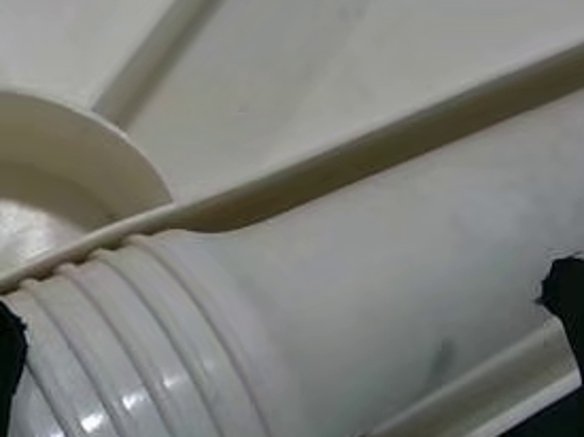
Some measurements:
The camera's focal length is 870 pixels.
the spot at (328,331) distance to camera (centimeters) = 11.4
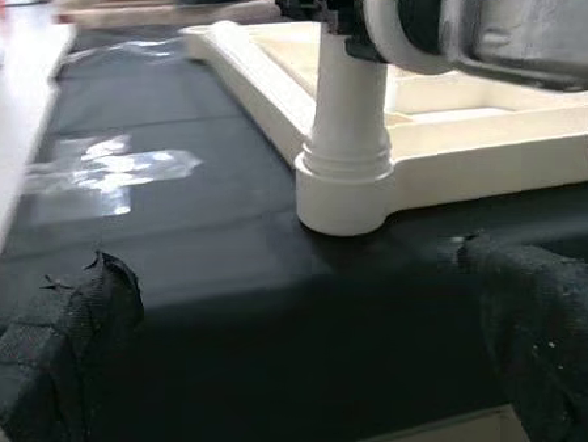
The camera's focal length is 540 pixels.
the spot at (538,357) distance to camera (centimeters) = 8.1
